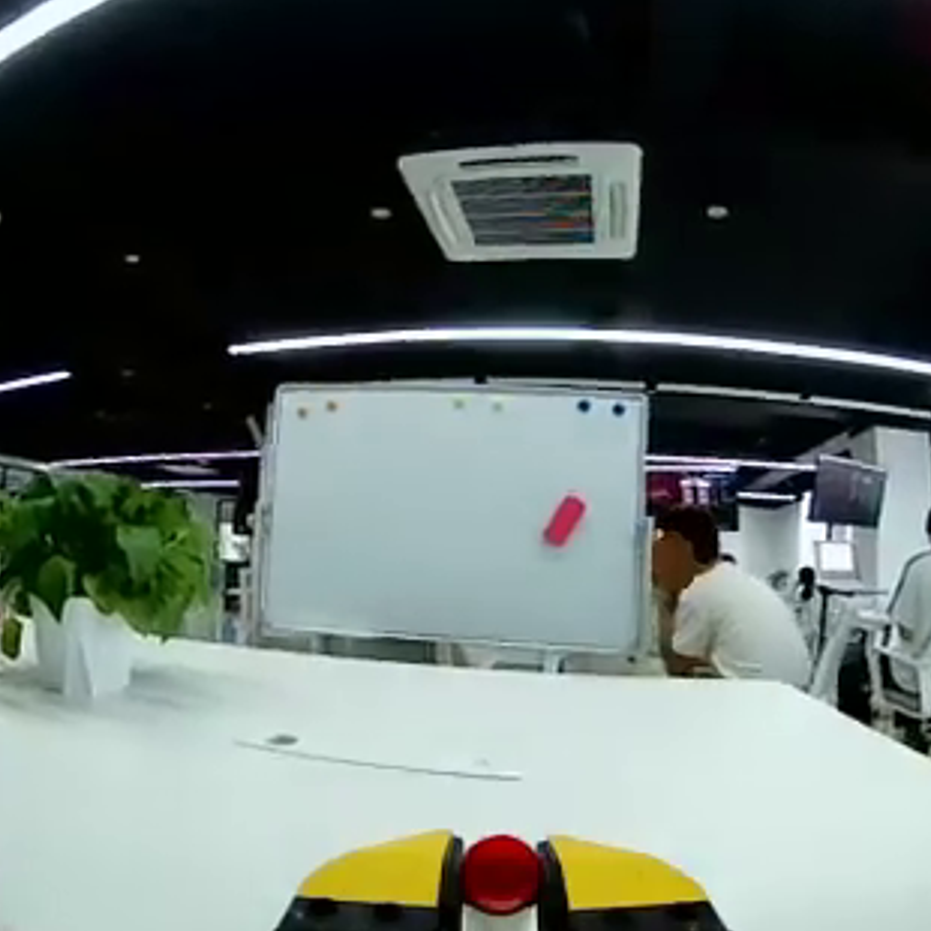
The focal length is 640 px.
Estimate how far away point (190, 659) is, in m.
1.07
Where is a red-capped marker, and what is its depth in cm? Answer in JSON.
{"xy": [500, 869], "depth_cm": 10.2}
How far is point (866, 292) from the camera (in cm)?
298.5
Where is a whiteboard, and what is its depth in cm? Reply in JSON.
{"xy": [412, 497], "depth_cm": 145.6}
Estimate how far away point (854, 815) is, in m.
0.42
